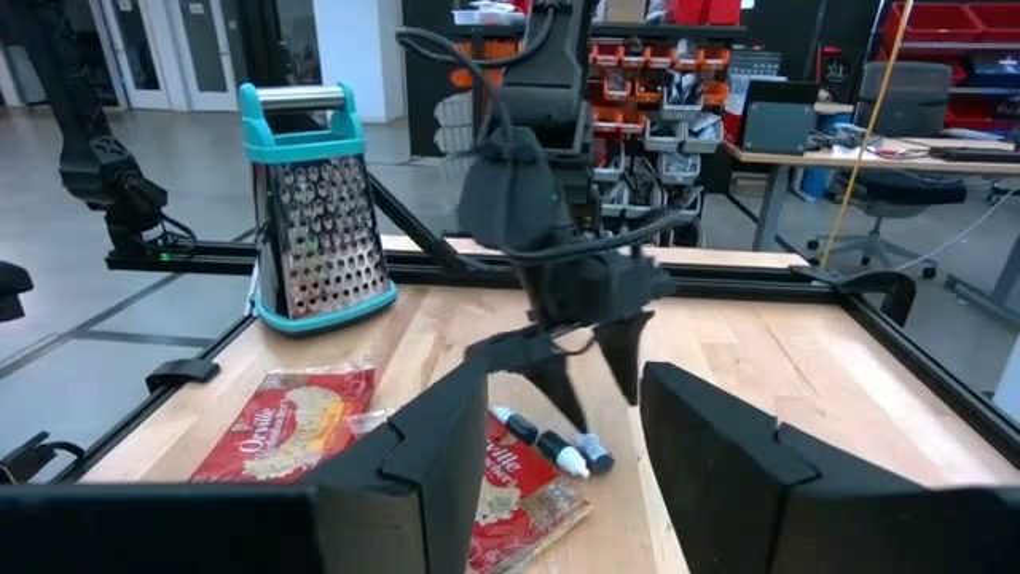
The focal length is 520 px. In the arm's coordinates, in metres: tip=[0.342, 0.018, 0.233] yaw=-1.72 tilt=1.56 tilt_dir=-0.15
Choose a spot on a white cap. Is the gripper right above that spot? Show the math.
White cap: pixel (571, 463)
Where the gripper would land: below the image
Error right in the image ≈ 0.036 m
Error up in the image ≈ 0.220 m
Image right, in the arm's axes = (cos(yaw), sin(yaw)) = (cos(-1.72), sin(-1.72)) = (-0.149, -0.989)
Image up, in the arm's axes = (-sin(yaw), cos(yaw)) = (0.989, -0.149)
Move = error right × image right + error up × image up = 0.036 × (-0.149, -0.989) + 0.220 × (0.989, -0.149) = (0.212, -0.068) m
Target = tip + move = (0.342, 0.018) + (0.212, -0.068) = (0.554, -0.050) m
Length of the move = √(0.212² + (-0.068)²) = 0.223 m
Lined up (within 0.02 m)? 0.223 ≥ 0.02, so no
